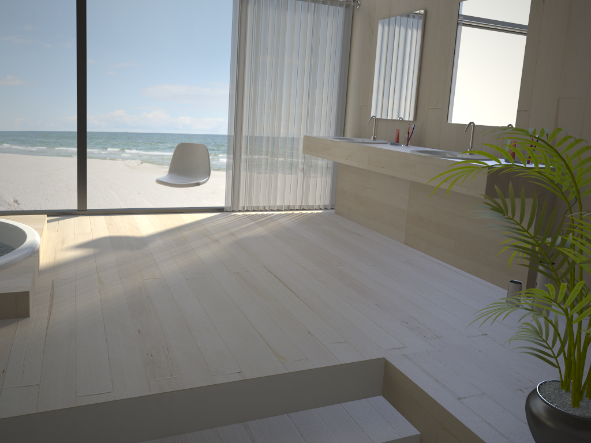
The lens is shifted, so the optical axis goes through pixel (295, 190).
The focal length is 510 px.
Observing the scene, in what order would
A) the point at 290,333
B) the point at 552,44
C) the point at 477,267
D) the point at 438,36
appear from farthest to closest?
the point at 438,36, the point at 477,267, the point at 552,44, the point at 290,333

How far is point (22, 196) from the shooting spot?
1334 centimetres

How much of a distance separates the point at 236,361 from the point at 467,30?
110 inches

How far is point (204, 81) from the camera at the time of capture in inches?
571

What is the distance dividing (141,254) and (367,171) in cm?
213

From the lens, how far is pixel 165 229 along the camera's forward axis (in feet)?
13.4

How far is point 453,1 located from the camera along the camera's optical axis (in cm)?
374

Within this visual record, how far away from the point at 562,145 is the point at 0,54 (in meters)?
13.4

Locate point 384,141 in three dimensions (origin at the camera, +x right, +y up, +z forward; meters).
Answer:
(0.77, 0.43, 4.41)

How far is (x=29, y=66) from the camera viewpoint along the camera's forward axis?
12931 millimetres

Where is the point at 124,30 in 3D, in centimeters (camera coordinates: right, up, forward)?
(-458, 431, 1372)

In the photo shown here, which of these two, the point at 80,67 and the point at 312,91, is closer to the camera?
the point at 80,67

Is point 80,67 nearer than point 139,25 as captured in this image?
Yes

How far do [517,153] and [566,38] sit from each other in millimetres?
1828

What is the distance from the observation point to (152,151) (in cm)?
1447

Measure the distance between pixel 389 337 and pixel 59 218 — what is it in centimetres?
309

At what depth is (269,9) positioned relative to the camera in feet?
15.1

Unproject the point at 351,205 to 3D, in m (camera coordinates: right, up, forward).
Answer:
(0.53, -0.13, 4.85)

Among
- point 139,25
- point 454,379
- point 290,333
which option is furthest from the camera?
point 139,25

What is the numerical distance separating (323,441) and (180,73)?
1358 centimetres

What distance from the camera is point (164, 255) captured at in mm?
3388

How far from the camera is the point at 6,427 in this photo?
160cm
